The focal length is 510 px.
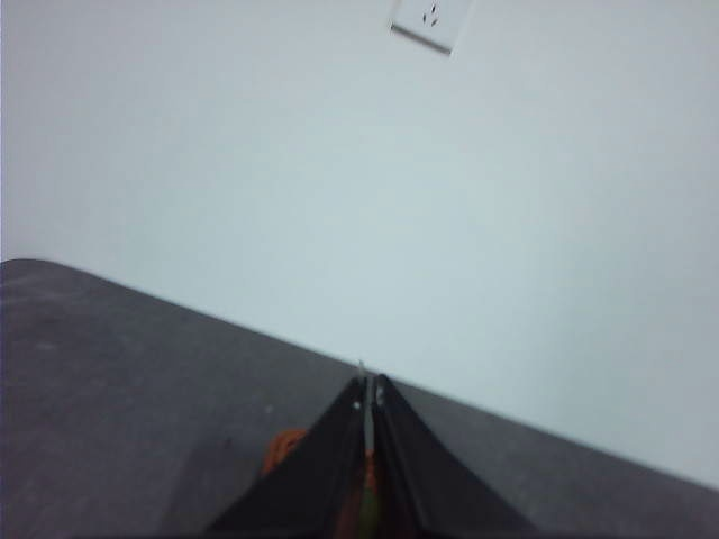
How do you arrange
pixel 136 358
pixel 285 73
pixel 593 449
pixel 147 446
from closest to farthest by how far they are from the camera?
1. pixel 147 446
2. pixel 136 358
3. pixel 285 73
4. pixel 593 449

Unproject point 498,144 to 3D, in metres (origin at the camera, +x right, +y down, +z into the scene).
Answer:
(0.179, -0.179, 0.735)

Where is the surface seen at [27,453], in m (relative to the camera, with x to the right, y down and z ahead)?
(-0.265, 0.141, 0.391)

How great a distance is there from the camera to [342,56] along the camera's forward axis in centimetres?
69.2

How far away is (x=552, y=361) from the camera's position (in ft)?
2.689

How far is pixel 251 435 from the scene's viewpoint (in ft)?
1.724

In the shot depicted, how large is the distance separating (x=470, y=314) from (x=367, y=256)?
185 millimetres

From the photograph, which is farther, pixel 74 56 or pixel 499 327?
pixel 499 327

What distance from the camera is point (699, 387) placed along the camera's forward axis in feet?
2.793

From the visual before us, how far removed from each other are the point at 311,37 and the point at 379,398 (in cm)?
67.0

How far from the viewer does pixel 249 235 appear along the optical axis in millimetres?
736

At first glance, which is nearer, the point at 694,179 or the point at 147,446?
the point at 147,446

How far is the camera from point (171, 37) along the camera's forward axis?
26.40 inches

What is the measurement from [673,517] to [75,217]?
946 mm

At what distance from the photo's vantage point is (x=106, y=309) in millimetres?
653

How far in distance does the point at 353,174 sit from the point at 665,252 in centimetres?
49.5

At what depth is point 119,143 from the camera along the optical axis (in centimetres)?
69.4

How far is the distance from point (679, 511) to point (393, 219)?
0.606m

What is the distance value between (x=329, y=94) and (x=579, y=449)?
675mm

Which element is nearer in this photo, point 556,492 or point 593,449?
point 556,492

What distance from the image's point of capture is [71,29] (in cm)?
66.0

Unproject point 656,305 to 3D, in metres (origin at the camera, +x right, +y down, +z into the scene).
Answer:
(0.446, 0.059, 0.810)

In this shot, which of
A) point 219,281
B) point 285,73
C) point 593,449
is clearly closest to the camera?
point 285,73
